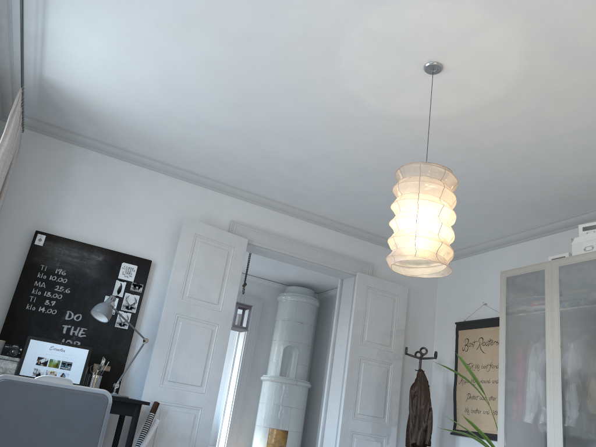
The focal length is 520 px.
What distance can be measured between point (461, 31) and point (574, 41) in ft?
1.88

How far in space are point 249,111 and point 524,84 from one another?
5.97ft

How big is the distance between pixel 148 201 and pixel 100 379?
161 cm

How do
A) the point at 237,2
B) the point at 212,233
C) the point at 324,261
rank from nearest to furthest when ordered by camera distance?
the point at 237,2 < the point at 212,233 < the point at 324,261

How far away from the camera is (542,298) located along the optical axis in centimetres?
654

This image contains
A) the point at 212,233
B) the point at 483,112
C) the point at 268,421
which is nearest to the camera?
the point at 483,112

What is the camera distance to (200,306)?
456 cm

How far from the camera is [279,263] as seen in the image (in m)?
7.29

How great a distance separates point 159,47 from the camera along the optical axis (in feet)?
10.5

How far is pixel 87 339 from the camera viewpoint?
4.14 metres

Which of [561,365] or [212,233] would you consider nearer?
[212,233]

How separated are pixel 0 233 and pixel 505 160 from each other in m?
3.94

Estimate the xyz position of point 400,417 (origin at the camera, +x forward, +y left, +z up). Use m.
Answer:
(5.38, -1.07, -1.92)

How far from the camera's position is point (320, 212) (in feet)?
17.5

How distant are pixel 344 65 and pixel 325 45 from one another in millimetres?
196

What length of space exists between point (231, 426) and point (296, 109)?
5.46 m

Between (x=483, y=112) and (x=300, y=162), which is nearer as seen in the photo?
(x=483, y=112)

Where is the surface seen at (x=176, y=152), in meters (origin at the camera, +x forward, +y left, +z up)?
(4.52, 1.07, 0.71)

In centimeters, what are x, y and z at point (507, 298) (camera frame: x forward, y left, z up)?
(724, -294, -92)

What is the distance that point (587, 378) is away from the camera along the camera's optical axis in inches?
224

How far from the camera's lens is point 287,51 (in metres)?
3.06

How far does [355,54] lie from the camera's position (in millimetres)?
2994

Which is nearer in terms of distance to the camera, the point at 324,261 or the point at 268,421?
the point at 324,261
